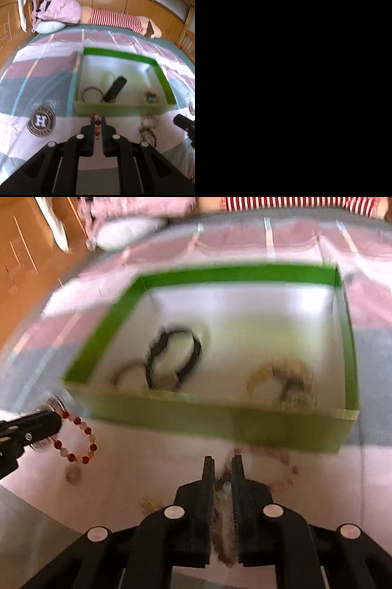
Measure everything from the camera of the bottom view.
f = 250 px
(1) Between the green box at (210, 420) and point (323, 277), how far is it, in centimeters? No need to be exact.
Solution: 22 cm.
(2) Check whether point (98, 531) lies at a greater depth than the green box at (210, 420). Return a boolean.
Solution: False
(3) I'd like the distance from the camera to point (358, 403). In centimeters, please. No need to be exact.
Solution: 13 cm.
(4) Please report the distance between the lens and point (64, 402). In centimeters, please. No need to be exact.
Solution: 32 cm.
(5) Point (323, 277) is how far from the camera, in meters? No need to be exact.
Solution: 0.25 m.
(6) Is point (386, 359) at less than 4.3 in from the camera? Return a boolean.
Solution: False
